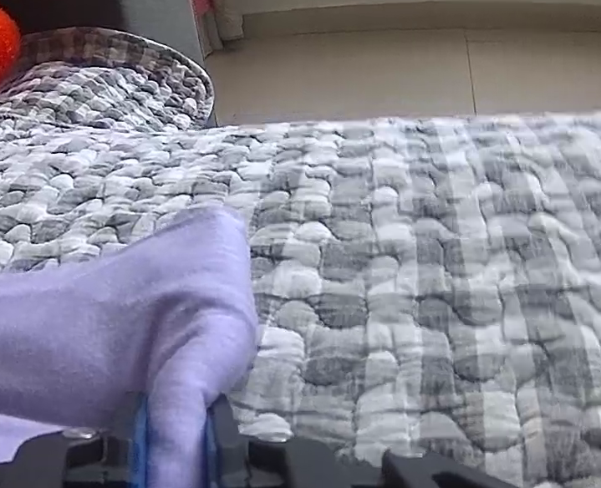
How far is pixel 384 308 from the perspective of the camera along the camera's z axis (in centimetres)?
20.6

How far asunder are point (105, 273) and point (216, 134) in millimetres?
190

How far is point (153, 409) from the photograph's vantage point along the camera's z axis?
0.13 m

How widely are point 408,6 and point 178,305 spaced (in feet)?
6.58

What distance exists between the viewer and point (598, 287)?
0.649 ft

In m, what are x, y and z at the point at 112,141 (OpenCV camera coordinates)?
(-0.113, -0.063, 0.364)

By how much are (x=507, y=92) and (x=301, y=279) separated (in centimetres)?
137.6

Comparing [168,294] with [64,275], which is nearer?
[168,294]

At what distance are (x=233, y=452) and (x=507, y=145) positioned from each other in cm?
24.2

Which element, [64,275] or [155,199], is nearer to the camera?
[64,275]

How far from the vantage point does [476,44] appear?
1778 mm

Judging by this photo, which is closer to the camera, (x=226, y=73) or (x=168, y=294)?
(x=168, y=294)

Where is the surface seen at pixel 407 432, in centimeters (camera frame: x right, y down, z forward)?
(3.0, 5.0, 16.2)

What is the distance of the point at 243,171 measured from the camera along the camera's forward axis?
0.30 metres

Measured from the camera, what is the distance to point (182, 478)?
108 millimetres

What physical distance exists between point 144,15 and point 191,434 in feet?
2.01

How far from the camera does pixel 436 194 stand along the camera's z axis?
10.38 inches

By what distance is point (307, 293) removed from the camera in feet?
0.71

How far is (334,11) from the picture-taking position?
78.87 inches

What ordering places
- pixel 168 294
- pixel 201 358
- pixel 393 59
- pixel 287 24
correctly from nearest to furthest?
pixel 201 358 < pixel 168 294 < pixel 393 59 < pixel 287 24

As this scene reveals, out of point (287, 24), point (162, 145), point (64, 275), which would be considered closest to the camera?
point (64, 275)

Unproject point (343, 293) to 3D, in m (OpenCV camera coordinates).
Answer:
(0.015, 0.017, 0.215)

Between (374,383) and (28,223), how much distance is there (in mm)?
192
